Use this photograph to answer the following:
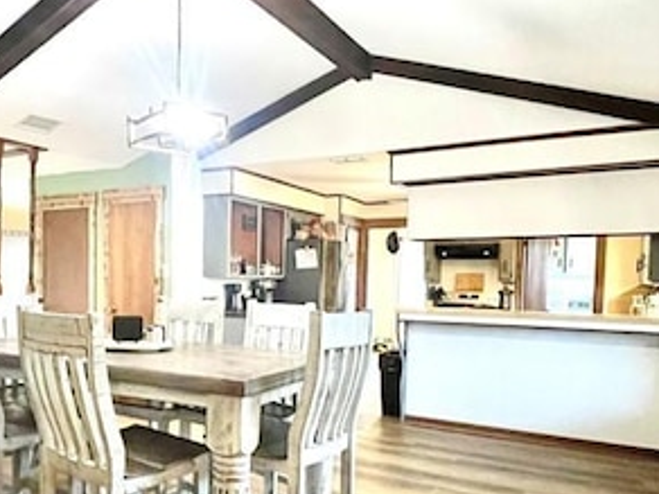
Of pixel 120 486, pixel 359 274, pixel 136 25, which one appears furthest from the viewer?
pixel 359 274

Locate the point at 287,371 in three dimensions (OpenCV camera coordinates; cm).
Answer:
(-17, 47, 224)

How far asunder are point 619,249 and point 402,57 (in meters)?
3.22

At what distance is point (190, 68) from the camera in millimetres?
4455

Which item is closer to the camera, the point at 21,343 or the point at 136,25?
the point at 21,343

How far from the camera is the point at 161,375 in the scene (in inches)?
82.2

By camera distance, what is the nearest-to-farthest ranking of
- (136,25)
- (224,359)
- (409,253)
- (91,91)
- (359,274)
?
(224,359) → (136,25) → (91,91) → (409,253) → (359,274)

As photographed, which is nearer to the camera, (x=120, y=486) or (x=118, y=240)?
(x=120, y=486)

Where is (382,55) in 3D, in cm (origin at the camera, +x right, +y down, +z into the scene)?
(33, -132, 462)

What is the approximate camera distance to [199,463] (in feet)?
7.02

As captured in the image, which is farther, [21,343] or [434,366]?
[434,366]

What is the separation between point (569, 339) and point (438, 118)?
1.91 metres

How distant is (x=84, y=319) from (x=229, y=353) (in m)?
1.06

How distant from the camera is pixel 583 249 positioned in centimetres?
624

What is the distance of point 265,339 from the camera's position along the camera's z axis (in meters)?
3.26

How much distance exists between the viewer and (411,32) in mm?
3984

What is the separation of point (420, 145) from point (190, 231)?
2.23 metres

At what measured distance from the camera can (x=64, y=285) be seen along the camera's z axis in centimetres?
645

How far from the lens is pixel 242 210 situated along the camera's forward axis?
242 inches

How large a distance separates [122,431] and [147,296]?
143 inches

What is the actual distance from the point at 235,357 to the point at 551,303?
175 inches

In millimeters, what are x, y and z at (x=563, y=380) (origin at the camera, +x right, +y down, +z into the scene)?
(1691, 1019, 4725)

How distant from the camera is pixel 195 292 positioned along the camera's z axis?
18.7 ft
